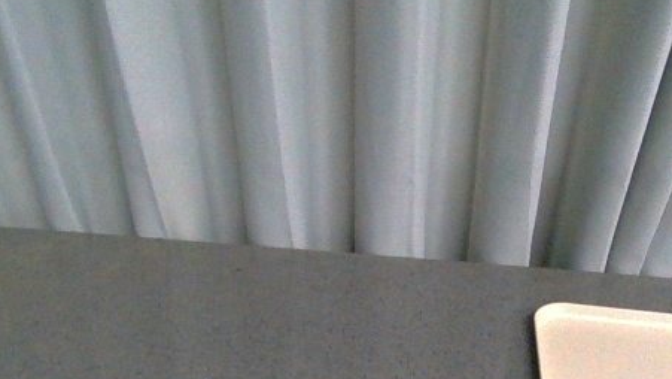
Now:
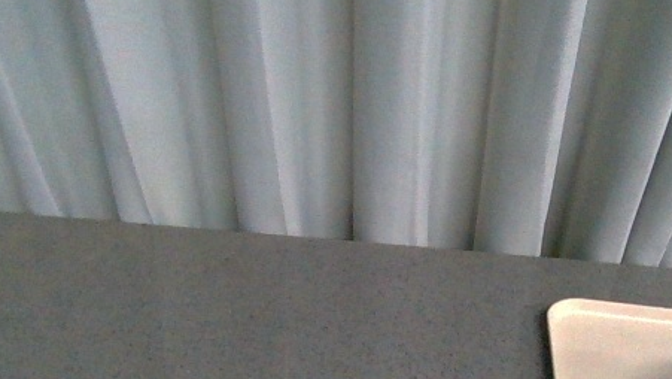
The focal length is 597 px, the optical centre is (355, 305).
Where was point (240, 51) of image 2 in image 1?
[251, 78]
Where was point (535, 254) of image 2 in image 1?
[524, 264]
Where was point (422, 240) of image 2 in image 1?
[419, 252]
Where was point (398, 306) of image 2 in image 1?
[397, 311]
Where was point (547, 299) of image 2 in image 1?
[535, 304]
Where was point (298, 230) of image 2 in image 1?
[304, 244]
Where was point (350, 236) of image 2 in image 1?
[353, 249]
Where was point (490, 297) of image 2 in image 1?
[483, 302]
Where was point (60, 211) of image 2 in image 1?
[81, 227]
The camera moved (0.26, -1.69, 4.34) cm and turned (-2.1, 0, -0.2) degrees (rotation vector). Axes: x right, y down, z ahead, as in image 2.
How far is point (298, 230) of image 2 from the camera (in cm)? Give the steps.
Match in image 1: (304, 244)
Lens distortion: small
Without the rotation = (304, 244) rotated by (2.1, 0, 0.2) degrees = (304, 222)
Parallax in y = 222 − 230 = -8 px, too small to triangulate
Depth by eye ≈ 67.0 cm
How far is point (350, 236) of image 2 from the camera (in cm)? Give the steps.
Match in image 1: (353, 249)
Lens distortion: small
Without the rotation = (353, 249) rotated by (2.1, 0, 0.2) degrees = (353, 227)
Parallax in y = 227 − 236 = -9 px, too small to triangulate
Depth by eye ≈ 67.4 cm
